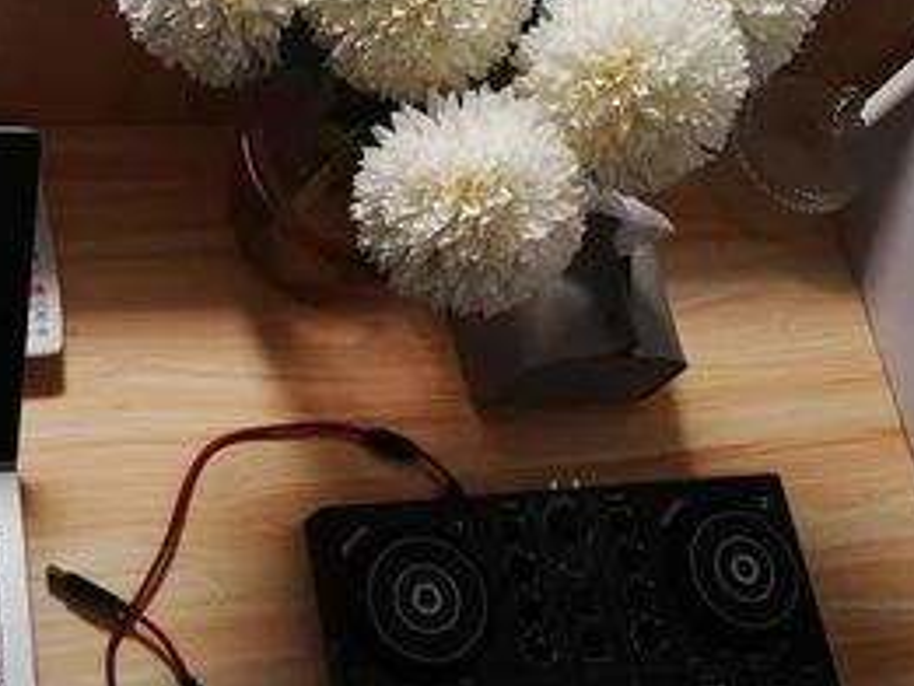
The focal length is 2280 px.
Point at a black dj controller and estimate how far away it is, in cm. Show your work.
Pixel: (576, 652)
Edge pixels: (330, 666), (828, 645)
Span in the image = √((828 - 330)² + (666 - 645)²) = 498 px
Physical span ≈ 27.2 cm
Distance = focal length · physical span / span in the image = 2280 · 27.2 / 498 = 124.5 cm
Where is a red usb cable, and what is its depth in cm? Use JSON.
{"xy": [166, 649], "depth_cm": 122.4}
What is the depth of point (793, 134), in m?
1.44
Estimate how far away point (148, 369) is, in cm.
131.4
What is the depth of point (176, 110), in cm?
138.4
